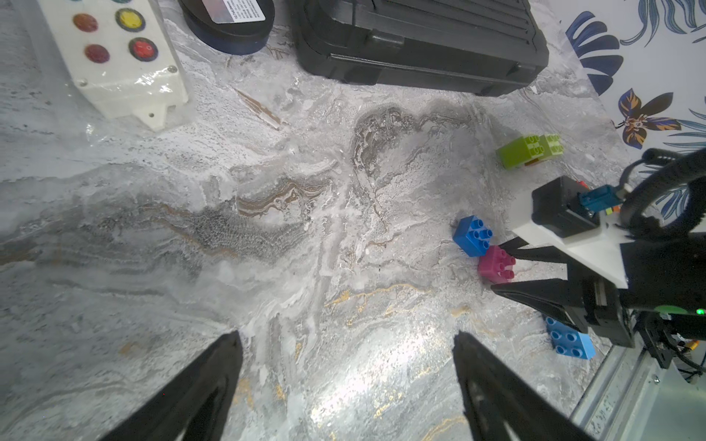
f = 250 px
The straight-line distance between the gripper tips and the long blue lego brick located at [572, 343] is 34.3 centimeters.
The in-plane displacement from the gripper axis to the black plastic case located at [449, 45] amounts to 10.7 centimeters to the right and 11.4 centimeters up.
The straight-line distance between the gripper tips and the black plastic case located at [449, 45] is 28.7 centimeters.
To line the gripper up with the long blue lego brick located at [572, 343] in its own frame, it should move 26.4 centimeters to the right and 17.6 centimeters down.
